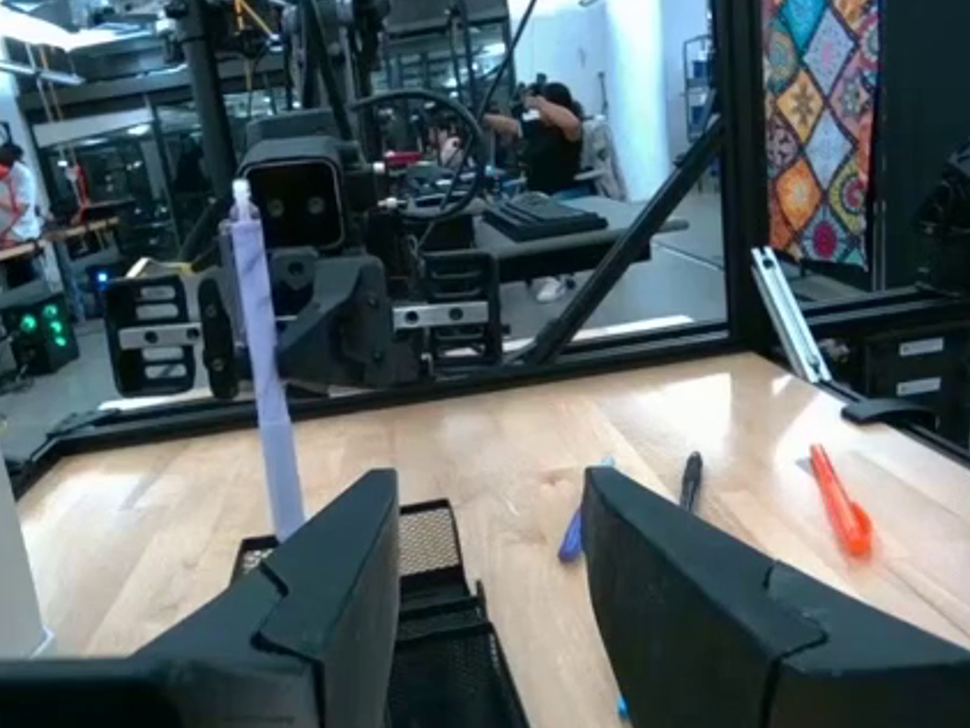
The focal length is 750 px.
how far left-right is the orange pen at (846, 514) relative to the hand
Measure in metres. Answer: 0.242 meters right.
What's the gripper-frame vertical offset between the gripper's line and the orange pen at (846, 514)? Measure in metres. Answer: 0.176 meters down.
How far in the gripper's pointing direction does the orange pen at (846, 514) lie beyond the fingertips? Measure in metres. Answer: 0.282 meters.
